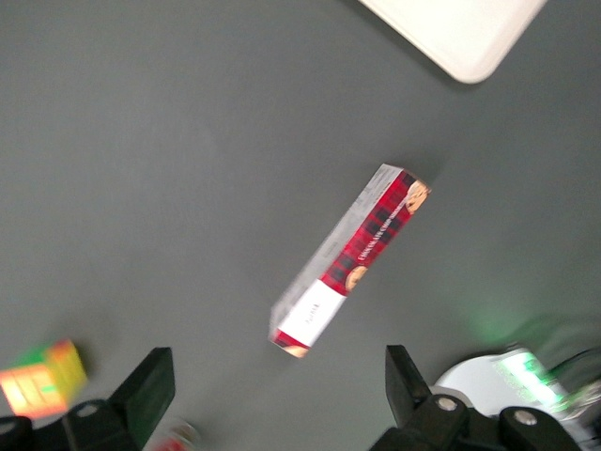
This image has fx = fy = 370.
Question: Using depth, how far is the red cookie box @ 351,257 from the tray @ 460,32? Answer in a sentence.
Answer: The vector from the red cookie box @ 351,257 to the tray @ 460,32 has a length of 28.6 cm.

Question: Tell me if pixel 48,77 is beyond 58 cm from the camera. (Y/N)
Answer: N

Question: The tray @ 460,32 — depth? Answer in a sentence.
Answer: The tray @ 460,32 has a depth from the camera of 41.1 cm.

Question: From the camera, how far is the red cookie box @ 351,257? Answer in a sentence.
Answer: Seen from the camera, the red cookie box @ 351,257 lies at a depth of 37.6 cm.

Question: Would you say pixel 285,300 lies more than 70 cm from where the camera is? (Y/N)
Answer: N

